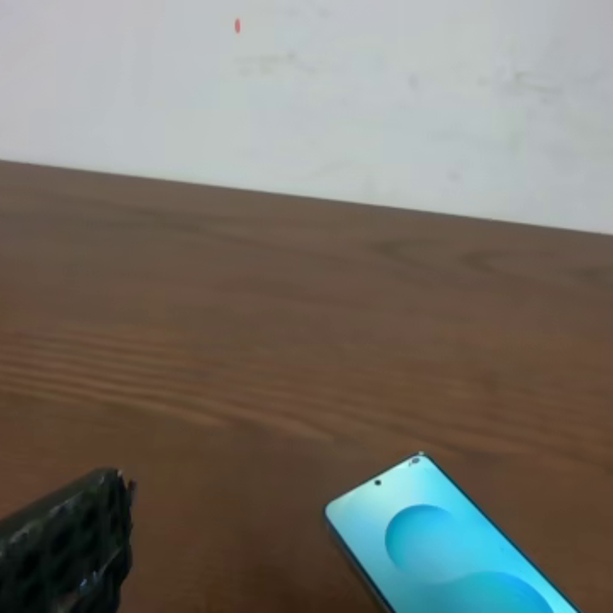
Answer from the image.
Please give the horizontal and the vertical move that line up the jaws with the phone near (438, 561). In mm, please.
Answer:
24 mm right, then 145 mm down
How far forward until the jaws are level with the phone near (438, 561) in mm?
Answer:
around 106 mm
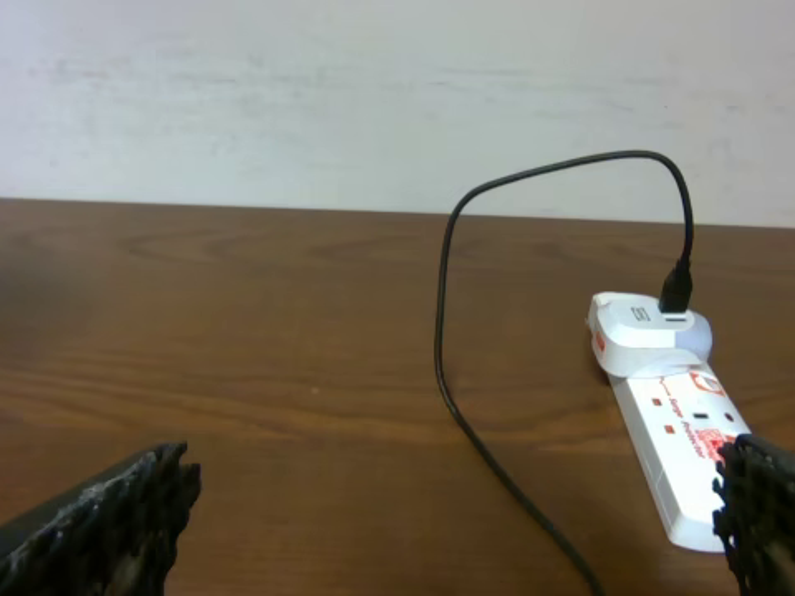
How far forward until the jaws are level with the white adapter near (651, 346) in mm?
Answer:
around 214 mm
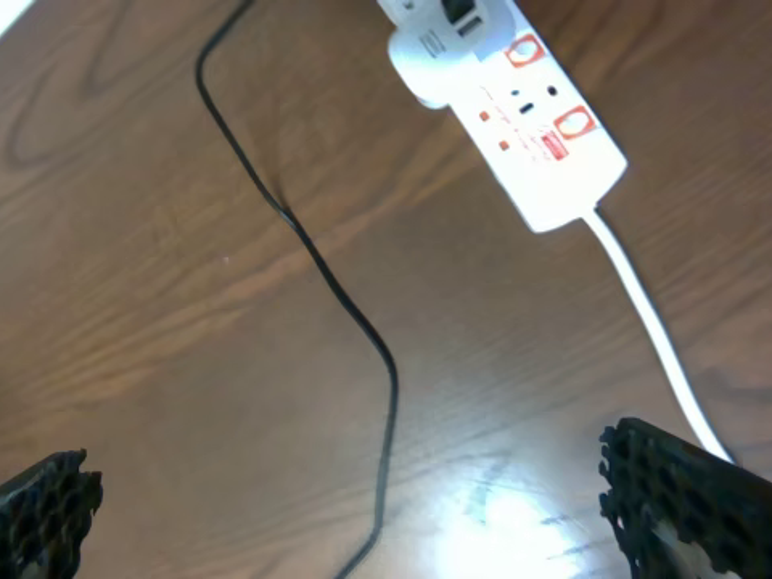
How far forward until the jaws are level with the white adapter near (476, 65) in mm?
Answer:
around 251 mm
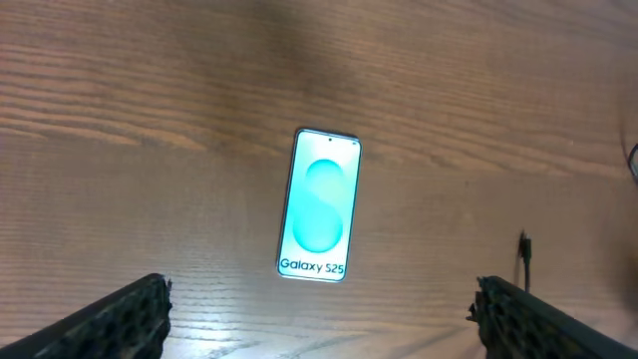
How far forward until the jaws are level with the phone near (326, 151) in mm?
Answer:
around 240 mm
